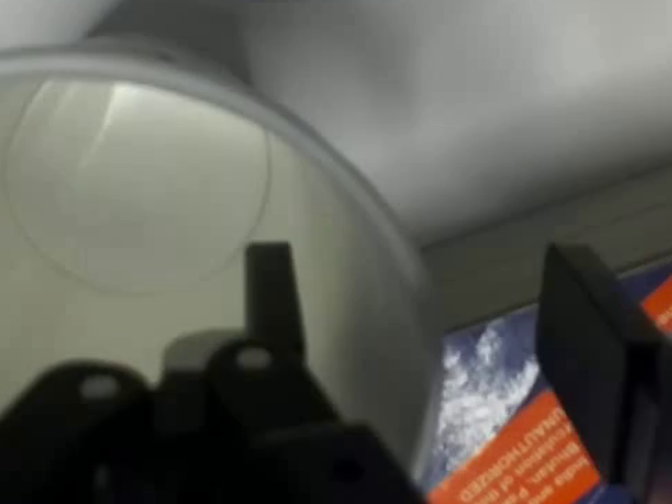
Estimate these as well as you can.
Report the point-to-point distance between the point at (406, 283) and the point at (539, 223). (Unit: inches) Tell me briefly.
That's roughly 4.0in.
Tell me how far it is between the point at (155, 9) and the point at (125, 120). (Unit: inches) Tell me briefly.
1.0in
Camera-wise, the point at (125, 120) or the point at (406, 283), which is closer? Tell me briefly.
Should be the point at (406, 283).
Does the gap between the lens and the point at (576, 88) exceed 20in? Answer yes or no.
no
